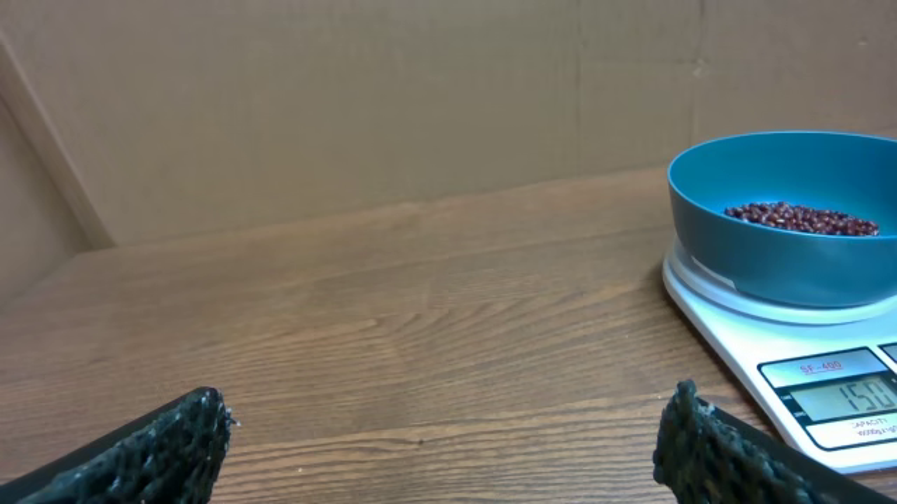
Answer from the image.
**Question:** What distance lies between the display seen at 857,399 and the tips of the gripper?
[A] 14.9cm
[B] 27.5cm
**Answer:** B

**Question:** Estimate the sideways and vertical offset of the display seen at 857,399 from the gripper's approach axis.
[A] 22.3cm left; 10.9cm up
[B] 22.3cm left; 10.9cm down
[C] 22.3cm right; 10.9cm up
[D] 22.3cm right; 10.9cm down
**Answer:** D

